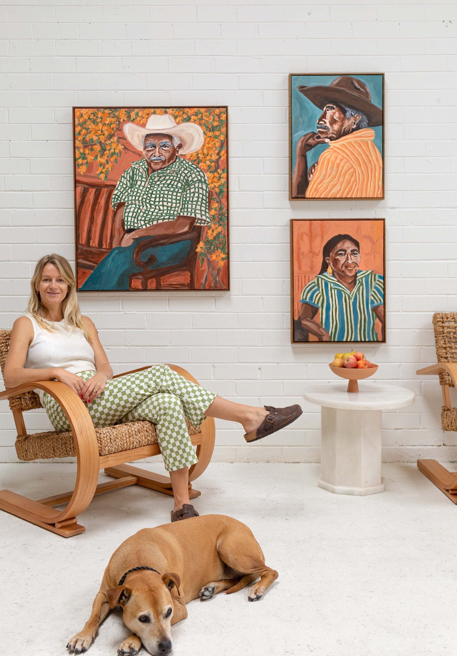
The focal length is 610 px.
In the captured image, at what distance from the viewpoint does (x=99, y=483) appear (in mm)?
3073

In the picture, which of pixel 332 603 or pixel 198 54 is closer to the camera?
pixel 332 603

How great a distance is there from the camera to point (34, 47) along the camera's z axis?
3.38 meters

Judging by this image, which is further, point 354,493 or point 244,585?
point 354,493

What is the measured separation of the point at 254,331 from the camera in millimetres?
3501

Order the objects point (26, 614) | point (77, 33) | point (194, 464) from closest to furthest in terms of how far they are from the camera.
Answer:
point (26, 614), point (194, 464), point (77, 33)

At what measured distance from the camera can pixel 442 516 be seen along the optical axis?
2.64 metres

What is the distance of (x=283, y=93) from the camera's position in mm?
3422

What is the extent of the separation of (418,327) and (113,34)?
2407mm

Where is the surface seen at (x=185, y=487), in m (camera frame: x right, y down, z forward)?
(-0.18, 0.69, 2.62)

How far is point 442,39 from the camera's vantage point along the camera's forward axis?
342 centimetres

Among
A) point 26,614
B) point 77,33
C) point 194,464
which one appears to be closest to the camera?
point 26,614

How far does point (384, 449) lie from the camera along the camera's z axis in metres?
3.52

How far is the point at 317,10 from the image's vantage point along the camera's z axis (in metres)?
3.40

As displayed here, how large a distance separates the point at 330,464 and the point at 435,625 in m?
1.23

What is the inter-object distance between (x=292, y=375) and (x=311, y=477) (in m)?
0.60

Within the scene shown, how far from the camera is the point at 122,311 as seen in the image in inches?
137

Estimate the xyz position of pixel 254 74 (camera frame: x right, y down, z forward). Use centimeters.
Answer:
(15, -144, 341)

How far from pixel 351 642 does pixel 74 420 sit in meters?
1.28

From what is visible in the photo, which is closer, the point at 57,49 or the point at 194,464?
the point at 194,464

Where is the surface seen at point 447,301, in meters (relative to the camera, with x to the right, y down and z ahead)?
(1.25, -0.15, 3.50)

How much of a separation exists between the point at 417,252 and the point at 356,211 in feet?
1.39

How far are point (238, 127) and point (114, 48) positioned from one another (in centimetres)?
83
